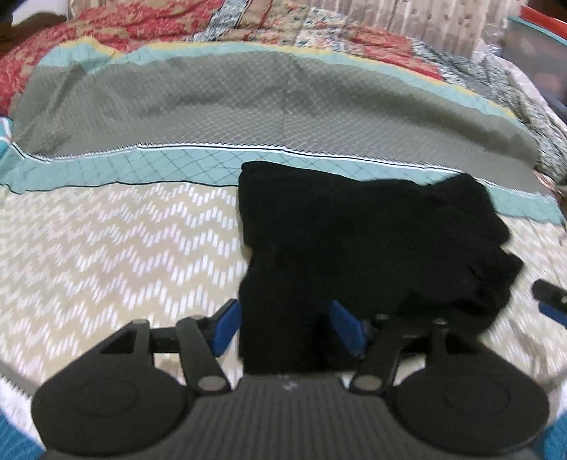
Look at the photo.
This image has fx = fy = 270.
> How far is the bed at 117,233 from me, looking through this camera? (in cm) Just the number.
25.3
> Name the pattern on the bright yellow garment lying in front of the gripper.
The garment is black and looks plain, not yellow.
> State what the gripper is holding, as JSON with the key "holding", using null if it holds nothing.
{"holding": null}
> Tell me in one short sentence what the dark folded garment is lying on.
The dark folded garment is lying on a patterned bedspread.
